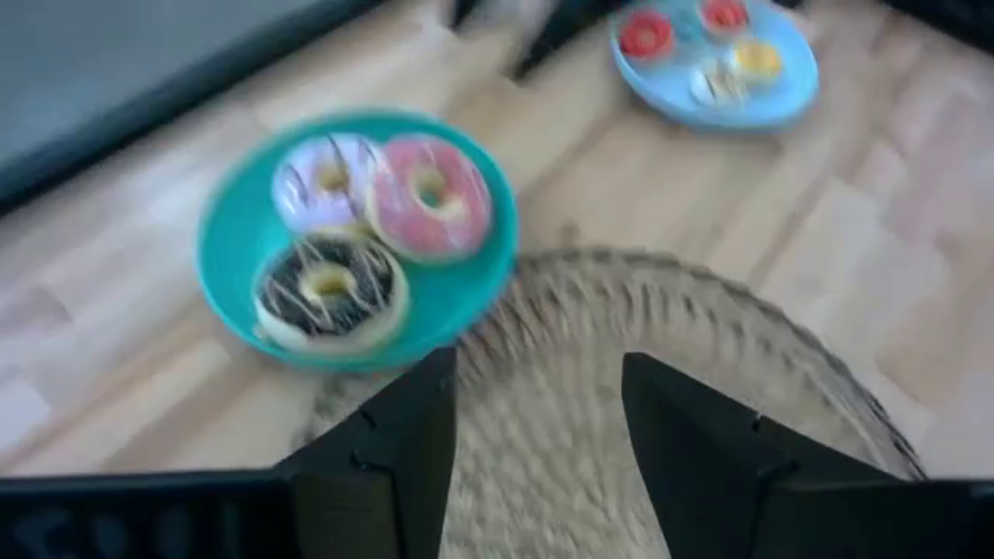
**depth from camera for the teal plate at (x=233, y=233)
In metres, please. Round it.**
0.33 metres

**Teleop here, how wide is the teal plate at (x=233, y=233) so I can set the jaws? In metres, please. Round it.**
0.20 metres

